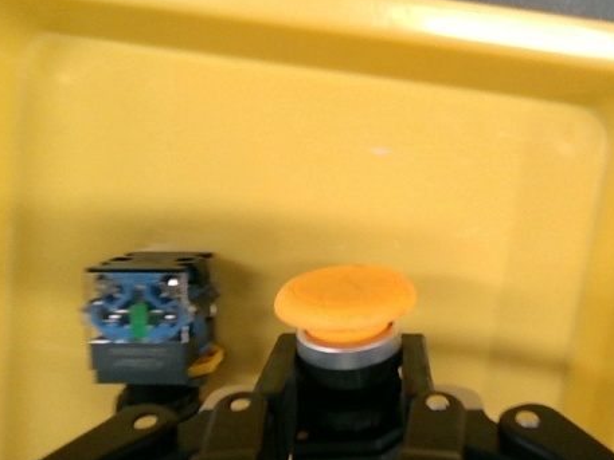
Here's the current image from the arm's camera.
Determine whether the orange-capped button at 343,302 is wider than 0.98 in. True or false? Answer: True
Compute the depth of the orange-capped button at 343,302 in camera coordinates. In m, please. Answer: 0.135
